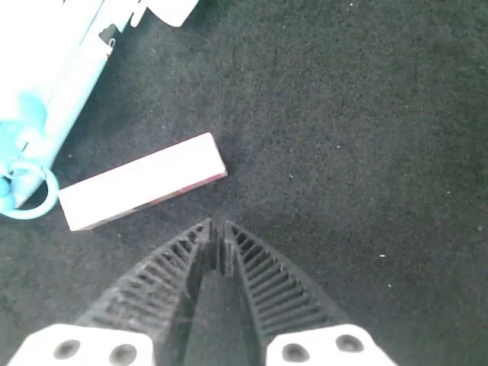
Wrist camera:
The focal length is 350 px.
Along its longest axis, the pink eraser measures seventy-seven millimetres.
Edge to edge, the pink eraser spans twenty-one millimetres.
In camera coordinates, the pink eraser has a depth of one hundred fifty-eight millimetres.
